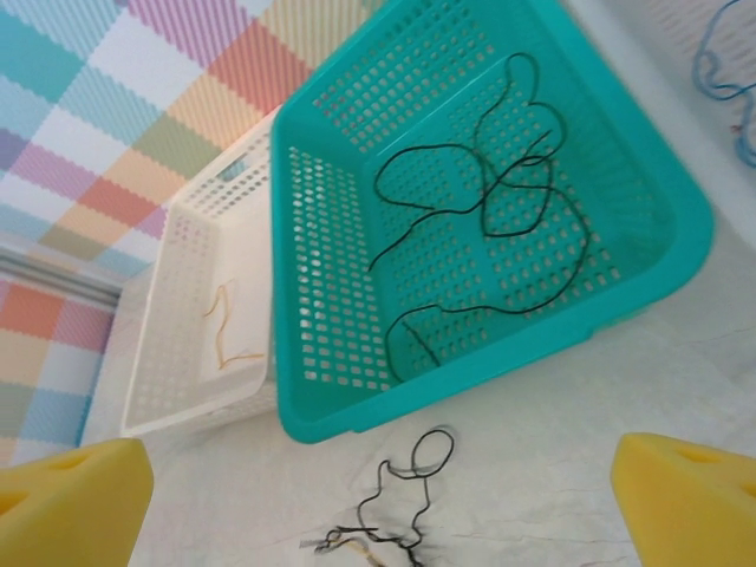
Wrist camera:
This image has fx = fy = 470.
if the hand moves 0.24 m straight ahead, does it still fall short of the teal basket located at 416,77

Yep

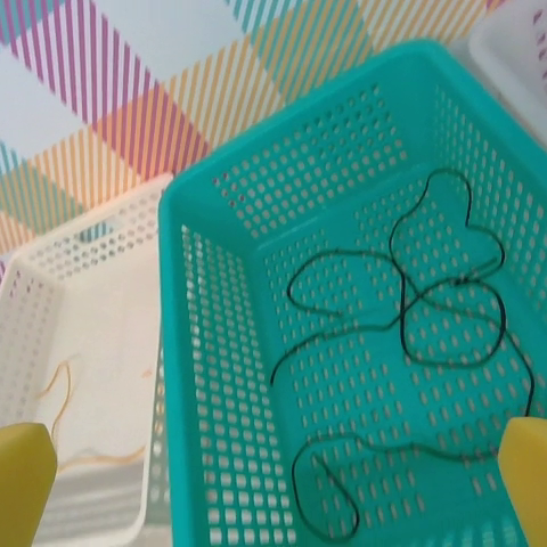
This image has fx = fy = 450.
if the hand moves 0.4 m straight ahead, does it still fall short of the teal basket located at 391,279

Nope

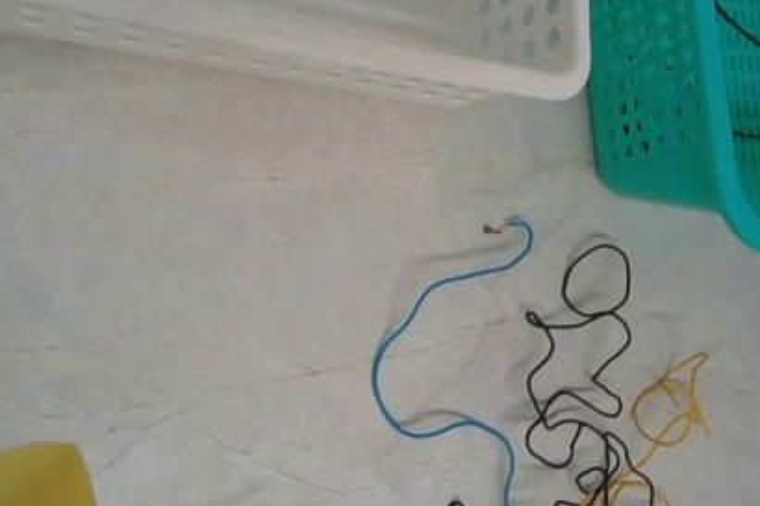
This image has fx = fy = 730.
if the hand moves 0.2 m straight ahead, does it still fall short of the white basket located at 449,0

Yep

